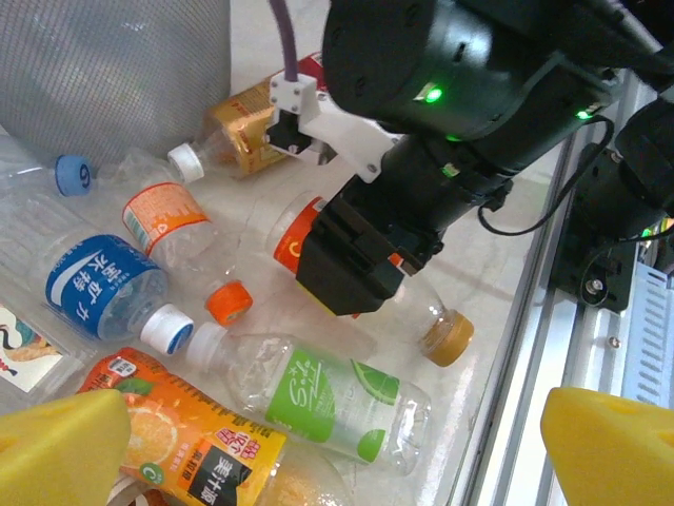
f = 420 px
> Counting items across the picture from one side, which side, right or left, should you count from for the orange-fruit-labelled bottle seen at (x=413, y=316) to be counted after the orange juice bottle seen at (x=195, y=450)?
left
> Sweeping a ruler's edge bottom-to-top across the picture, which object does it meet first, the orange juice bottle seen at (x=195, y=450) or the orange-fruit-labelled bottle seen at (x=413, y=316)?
the orange juice bottle
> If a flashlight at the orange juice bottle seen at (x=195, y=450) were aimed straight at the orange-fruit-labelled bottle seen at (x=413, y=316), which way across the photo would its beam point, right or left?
right
